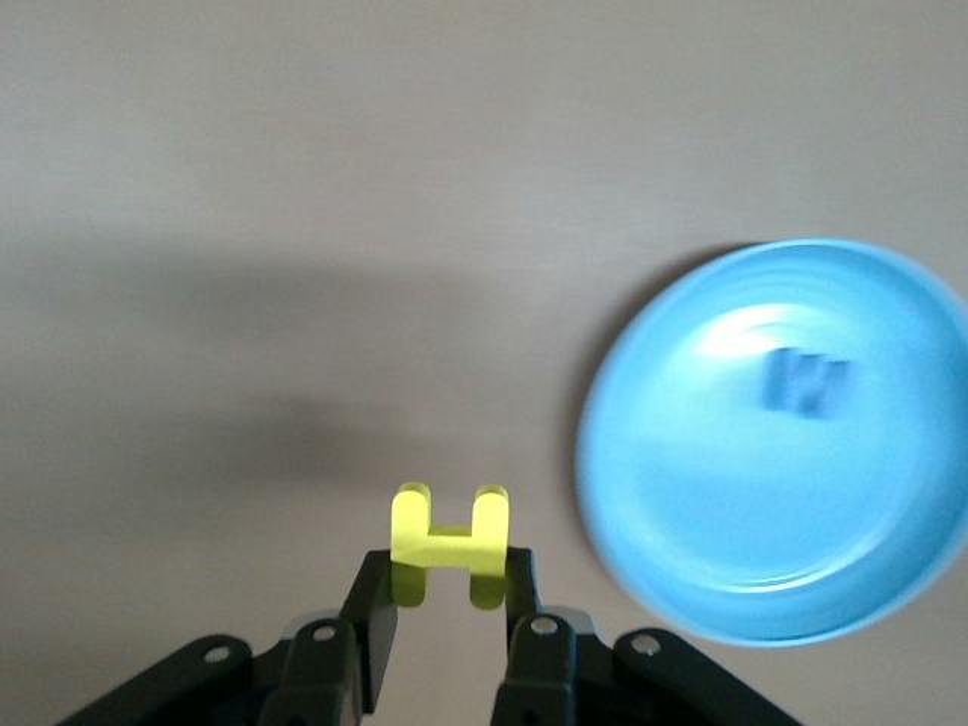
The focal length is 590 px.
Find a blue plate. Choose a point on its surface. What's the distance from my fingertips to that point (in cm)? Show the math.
Where the fingertips would meet: pixel (448, 578), depth ≈ 16.4 cm
Blue plate: pixel (775, 430), depth ≈ 29.0 cm
Ahead = object depth - fingertip depth = 29.0 - 16.4 = 12.6 cm
Right of the fingertips ≈ 15.4 cm
Down from the fingertips ≈ -2.7 cm
Total distance = sqrt(ahead^2 + right^2 + down^2) = sqrt(12.6^2 + 15.4^2 + (-2.7)^2) = 20.1 cm
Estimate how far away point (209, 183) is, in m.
0.260
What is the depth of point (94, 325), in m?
0.266
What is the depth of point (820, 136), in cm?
27.4
